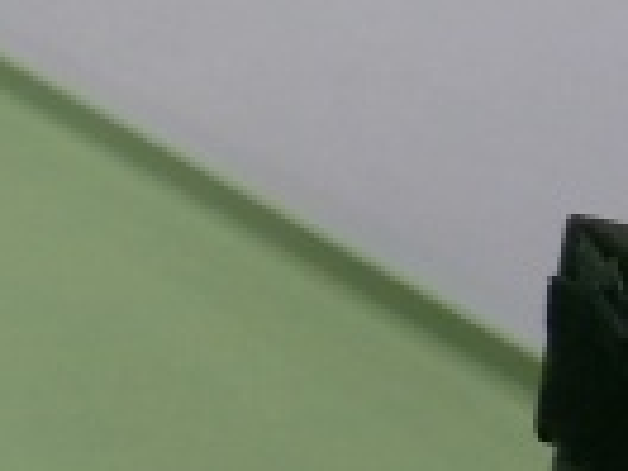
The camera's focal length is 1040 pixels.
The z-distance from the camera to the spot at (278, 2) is 37cm.
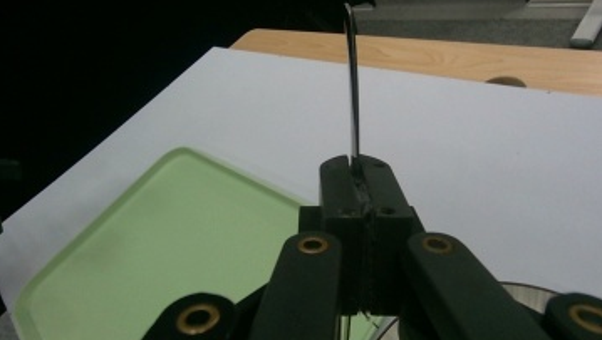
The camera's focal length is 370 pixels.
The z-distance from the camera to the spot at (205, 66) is 68cm.
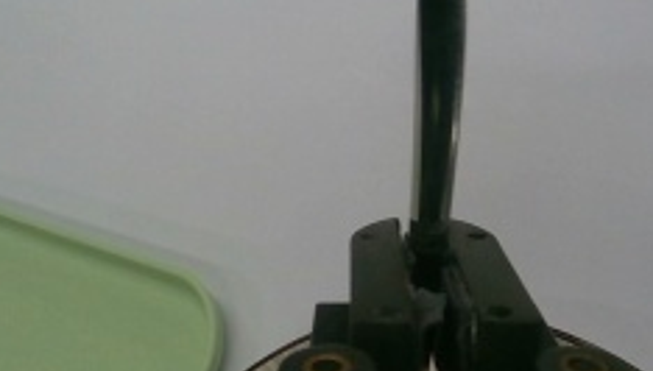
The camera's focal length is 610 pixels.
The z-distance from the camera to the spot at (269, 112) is 29cm.
